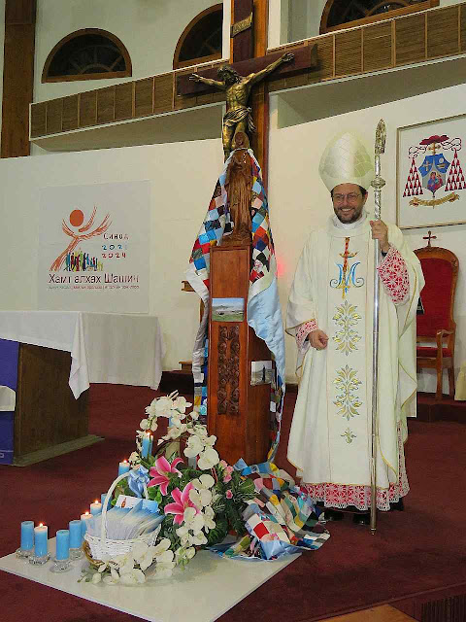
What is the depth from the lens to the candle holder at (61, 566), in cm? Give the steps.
Edges: (50, 567), (70, 567)
Actual span parallel to the image plane ≈ 6.8 cm
Apparent span = 70 - 50 = 20 px
Focal length ≈ 670 px
Depth = focal length × actual span / apparent span = 670 × 6.8 / 20 = 227.8 cm
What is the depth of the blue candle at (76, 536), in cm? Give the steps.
Edges: (75, 520), (76, 549)
Actual span parallel to the image plane ≈ 10.5 cm
Apparent span = √((76 - 75)² + (549 - 520)²) = 29 px
Depth = focal length × actual span / apparent span = 670 × 10.5 / 29 = 242.6 cm
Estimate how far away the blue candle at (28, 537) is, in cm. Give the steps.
Edges: (27, 521), (26, 551)
Actual span parallel to the image plane ≈ 10.7 cm
Apparent span = √((27 - 26)² + (551 - 521)²) = 30 px
Depth = focal length × actual span / apparent span = 670 × 10.7 / 30 = 239.0 cm
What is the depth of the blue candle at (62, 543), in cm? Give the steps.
Edges: (62, 529), (62, 560)
Actual span parallel to the image plane ≈ 10.8 cm
Apparent span = 560 - 529 = 31 px
Depth = focal length × actual span / apparent span = 670 × 10.8 / 31 = 233.4 cm
